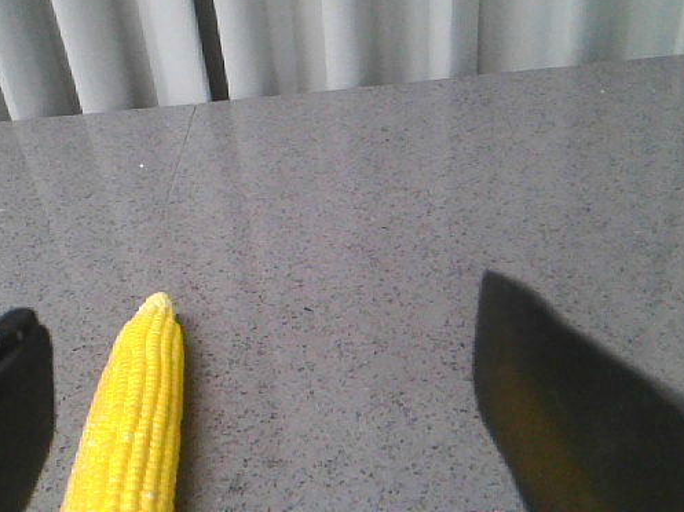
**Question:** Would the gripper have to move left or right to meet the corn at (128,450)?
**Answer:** Left

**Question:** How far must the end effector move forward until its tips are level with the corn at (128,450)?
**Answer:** About 15.4 cm

